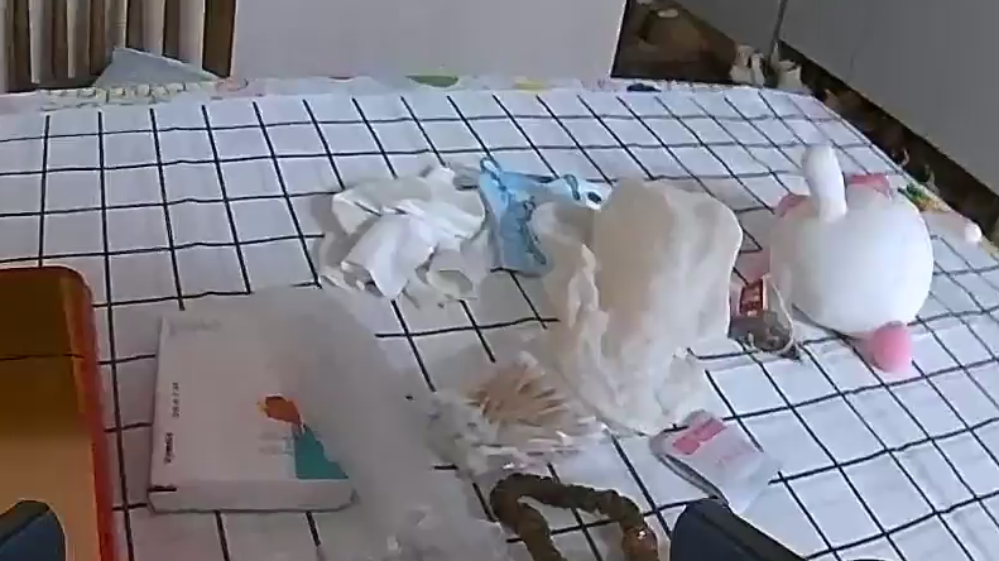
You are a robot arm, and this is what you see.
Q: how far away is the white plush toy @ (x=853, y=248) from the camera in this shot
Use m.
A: Estimated at 0.488 m.
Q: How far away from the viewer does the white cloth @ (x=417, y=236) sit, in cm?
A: Close to 53.6 cm.
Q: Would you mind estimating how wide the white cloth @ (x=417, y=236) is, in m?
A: I'd estimate 0.096 m.
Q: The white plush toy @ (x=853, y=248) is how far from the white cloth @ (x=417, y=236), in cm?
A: Somewhere around 25.2 cm.
